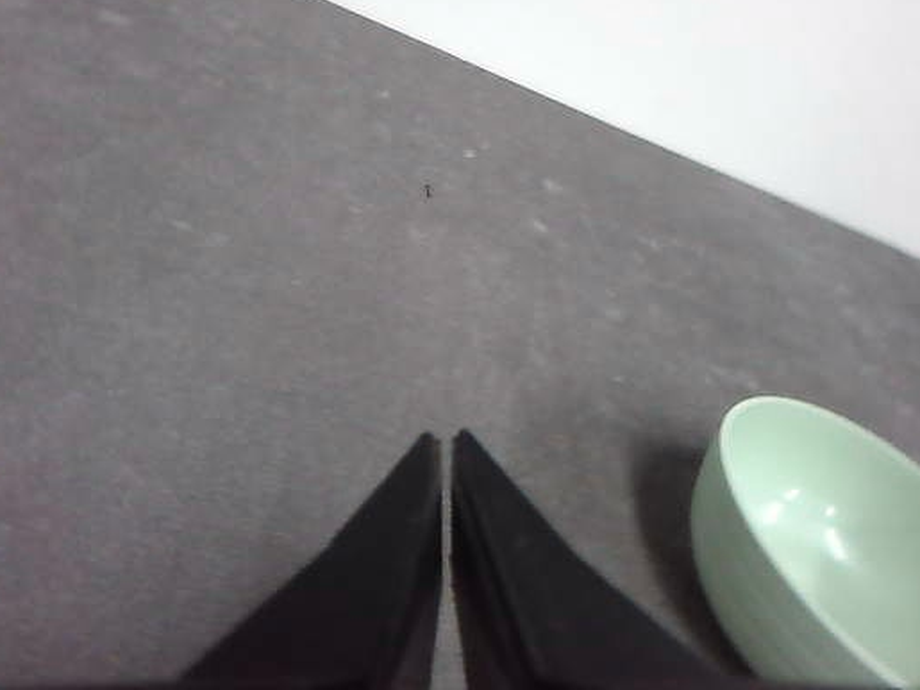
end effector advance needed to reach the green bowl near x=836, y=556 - 16.8 centimetres
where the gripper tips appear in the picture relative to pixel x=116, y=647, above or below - above
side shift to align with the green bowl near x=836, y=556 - right: 15.9 centimetres
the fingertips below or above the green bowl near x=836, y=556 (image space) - above
